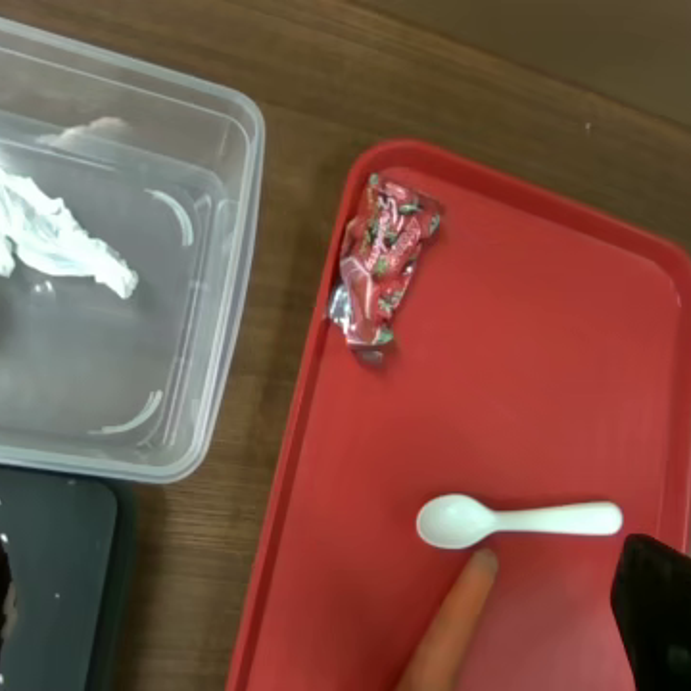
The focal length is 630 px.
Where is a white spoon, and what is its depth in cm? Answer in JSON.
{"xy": [459, 521], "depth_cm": 38.6}
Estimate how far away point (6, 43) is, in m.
0.28
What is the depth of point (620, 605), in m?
0.09
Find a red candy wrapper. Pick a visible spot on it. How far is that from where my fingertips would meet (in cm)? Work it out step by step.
Where the fingertips would meet: pixel (311, 567), depth ≈ 9.5 cm
Red candy wrapper: pixel (390, 229), depth ≈ 40.3 cm
Forward = object depth - fingertip depth = 40.3 - 9.5 = 30.8 cm
Right of the fingertips ≈ 4.8 cm
Down from the fingertips ≈ -10.9 cm
Distance = √(forward² + right² + down²) = √(30.8² + 4.8² + (-10.9)²) = 33.0 cm
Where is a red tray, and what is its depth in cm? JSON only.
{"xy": [528, 405], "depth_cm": 42.9}
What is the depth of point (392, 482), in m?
0.39
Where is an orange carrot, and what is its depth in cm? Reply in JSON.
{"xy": [452, 645], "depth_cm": 36.2}
